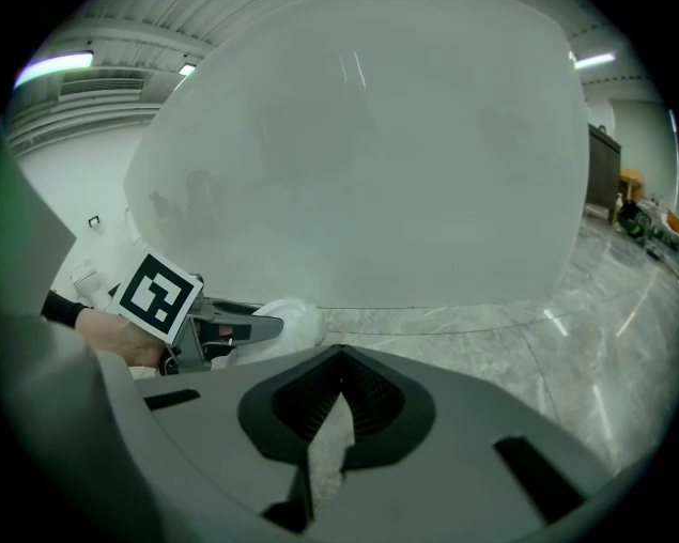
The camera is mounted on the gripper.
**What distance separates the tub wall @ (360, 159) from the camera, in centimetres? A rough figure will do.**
That's 18 centimetres.

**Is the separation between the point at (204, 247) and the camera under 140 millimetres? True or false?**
False

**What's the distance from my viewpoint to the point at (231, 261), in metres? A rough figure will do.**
The point at (231, 261) sits about 0.33 metres away.

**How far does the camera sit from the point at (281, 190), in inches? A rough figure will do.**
Roughly 9 inches.

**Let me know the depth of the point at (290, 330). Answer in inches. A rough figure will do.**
That's 9 inches.

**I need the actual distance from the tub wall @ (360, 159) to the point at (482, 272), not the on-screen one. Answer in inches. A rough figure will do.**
Roughly 10 inches in a straight line.

